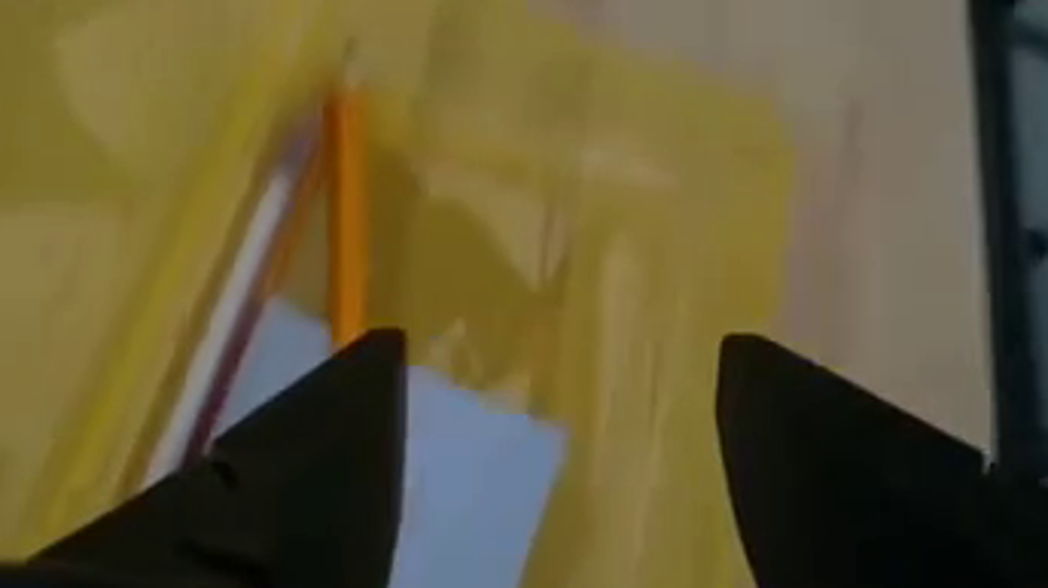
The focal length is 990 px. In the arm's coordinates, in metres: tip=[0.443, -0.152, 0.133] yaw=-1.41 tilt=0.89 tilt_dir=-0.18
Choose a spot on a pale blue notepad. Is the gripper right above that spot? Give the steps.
Pale blue notepad: pixel (455, 507)
Where the gripper would land: (307, 555)
Gap right in the picture ~ 0.033 m
Gap up in the picture ~ 0.013 m
Picture right, in the arm's axes = (cos(yaw), sin(yaw)) = (cos(-1.41), sin(-1.41)) = (0.160, -0.987)
Picture up, in the arm's axes = (-sin(yaw), cos(yaw)) = (0.987, 0.160)
Move = gap right * picture right + gap up * picture up = 0.033 * (0.160, -0.987) + 0.013 * (0.987, 0.160) = (0.018, -0.030) m
New position = tip + move = (0.443, -0.152) + (0.018, -0.030) = (0.461, -0.182) m
Length of the move = sqrt(0.018**2 + (-0.030)**2) = 0.035 m
Lined up (within 0.02 m)? 0.035 >= 0.02, so no
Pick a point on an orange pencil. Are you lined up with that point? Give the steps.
Orange pencil: pixel (342, 239)
Where the gripper would land: (307, 555)
Gap right in the picture ~ 0.001 m
Gap up in the picture ~ 0.073 m
Picture right, in the arm's axes = (cos(yaw), sin(yaw)) = (cos(-1.41), sin(-1.41)) = (0.160, -0.987)
Picture up, in the arm's axes = (-sin(yaw), cos(yaw)) = (0.987, 0.160)
Move = gap right * picture right + gap up * picture up = 0.001 * (0.160, -0.987) + 0.073 * (0.987, 0.160) = (0.072, 0.011) m
New position = tip + move = (0.443, -0.152) + (0.072, 0.011) = (0.515, -0.141) m
Length of the move = sqrt(0.072**2 + 0.011**2) = 0.073 m
Lined up (within 0.02 m)? 0.073 >= 0.02, so no
